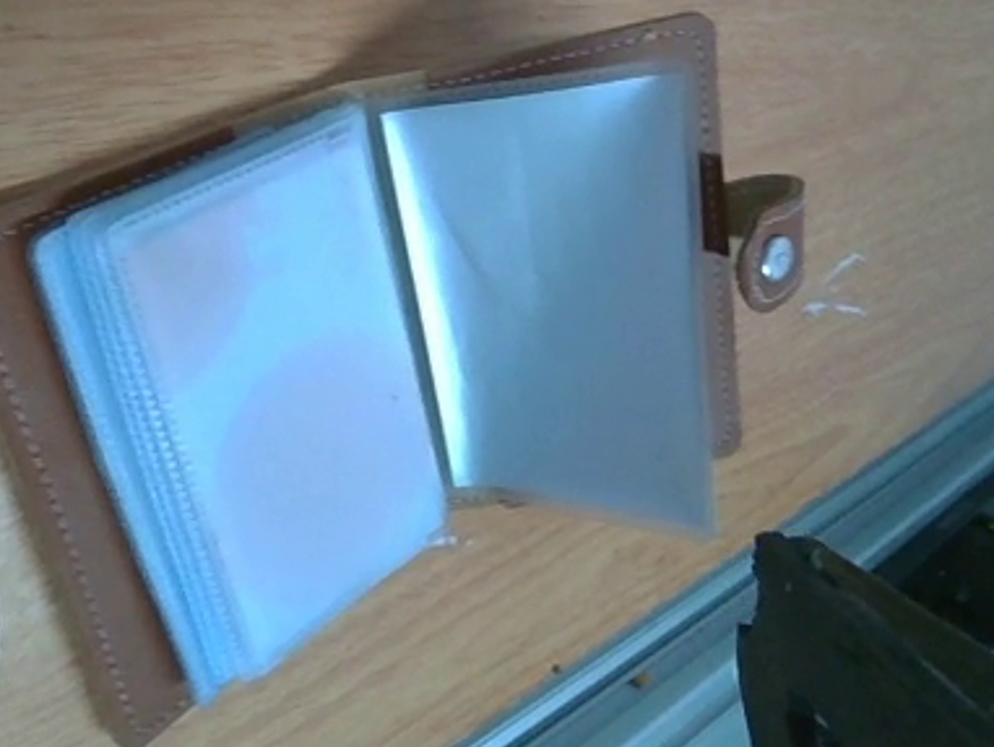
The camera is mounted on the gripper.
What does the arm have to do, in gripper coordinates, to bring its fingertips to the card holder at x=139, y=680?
left: 4.1 centimeters, down: 8.1 centimeters and forward: 5.8 centimeters
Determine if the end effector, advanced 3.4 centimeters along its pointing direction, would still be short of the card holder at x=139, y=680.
yes
